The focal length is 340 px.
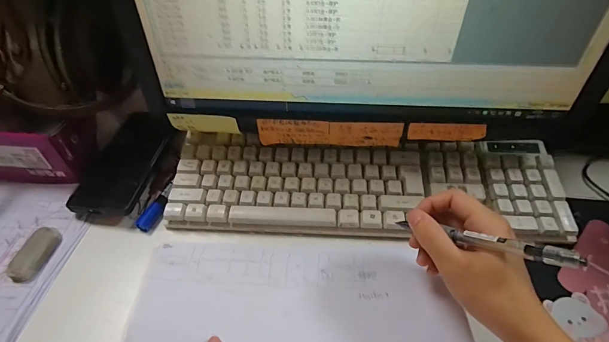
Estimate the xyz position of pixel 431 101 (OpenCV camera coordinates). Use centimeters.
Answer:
(12.5, -6.8, 33.9)

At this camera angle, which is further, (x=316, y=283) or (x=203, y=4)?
(x=316, y=283)

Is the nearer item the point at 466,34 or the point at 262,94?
the point at 466,34

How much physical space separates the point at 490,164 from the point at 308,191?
20.4 cm

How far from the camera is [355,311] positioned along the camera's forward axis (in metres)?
0.315

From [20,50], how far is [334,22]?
0.378m

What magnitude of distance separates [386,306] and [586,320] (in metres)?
0.176

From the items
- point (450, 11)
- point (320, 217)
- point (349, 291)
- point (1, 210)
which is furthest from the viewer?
point (1, 210)

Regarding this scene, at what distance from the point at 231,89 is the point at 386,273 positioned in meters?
0.240

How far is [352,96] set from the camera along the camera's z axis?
0.345 meters

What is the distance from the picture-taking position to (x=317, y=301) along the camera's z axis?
1.060 ft

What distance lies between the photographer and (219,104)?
0.371 meters

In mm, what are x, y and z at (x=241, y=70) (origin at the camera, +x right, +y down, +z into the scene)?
(-61, -99, 338)

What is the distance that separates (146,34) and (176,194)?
0.166 metres

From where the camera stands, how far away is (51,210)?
40.8 cm

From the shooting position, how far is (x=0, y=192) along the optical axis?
426mm

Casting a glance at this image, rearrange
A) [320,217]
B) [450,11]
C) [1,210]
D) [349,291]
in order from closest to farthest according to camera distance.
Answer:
[450,11]
[349,291]
[320,217]
[1,210]

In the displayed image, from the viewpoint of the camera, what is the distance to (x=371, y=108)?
1.152 ft

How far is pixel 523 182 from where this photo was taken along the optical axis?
14.73 inches

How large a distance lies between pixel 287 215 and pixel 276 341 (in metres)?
0.122

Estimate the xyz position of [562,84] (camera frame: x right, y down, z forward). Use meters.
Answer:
(0.239, -0.081, 0.319)

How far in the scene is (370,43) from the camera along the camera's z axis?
31.0 centimetres

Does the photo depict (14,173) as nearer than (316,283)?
No
